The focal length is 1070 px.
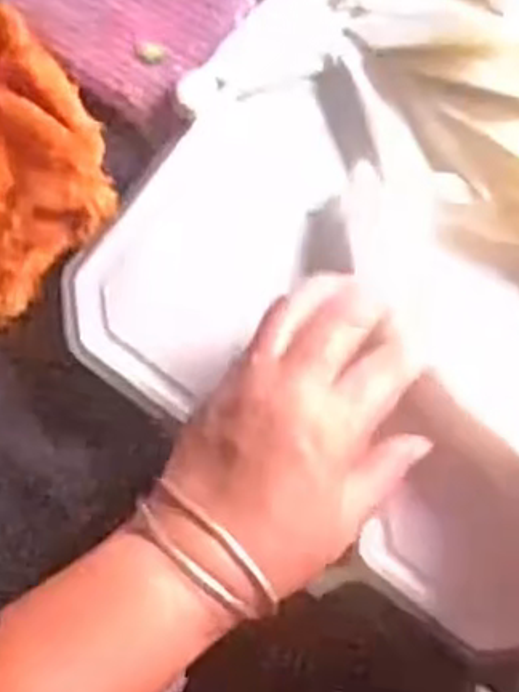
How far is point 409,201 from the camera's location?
45.0cm

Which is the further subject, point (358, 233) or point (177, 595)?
point (358, 233)

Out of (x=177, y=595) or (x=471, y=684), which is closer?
(x=177, y=595)

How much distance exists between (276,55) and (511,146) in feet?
0.367

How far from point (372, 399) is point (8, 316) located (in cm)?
18.1

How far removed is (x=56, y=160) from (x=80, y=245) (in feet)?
0.122

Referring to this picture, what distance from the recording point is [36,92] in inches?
18.74

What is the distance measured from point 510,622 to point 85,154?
0.875ft

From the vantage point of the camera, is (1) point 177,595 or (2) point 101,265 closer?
(1) point 177,595

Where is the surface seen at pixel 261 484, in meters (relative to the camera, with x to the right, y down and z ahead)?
(0.001, 0.048, 0.367)

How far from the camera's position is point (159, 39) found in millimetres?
486

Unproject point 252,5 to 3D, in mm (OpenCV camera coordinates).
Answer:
(-3, -149, 484)

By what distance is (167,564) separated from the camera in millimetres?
364

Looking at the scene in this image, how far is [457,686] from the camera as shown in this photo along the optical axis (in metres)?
0.442

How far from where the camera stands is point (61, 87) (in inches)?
18.88

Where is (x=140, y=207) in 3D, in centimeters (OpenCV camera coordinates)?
(-5.2, -6.0, 47.3)

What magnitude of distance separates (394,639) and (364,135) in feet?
0.699

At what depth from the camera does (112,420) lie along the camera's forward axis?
0.469m

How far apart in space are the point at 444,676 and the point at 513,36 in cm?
26.3

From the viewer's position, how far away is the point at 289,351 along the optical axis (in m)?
0.392

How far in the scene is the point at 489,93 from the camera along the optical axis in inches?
17.48
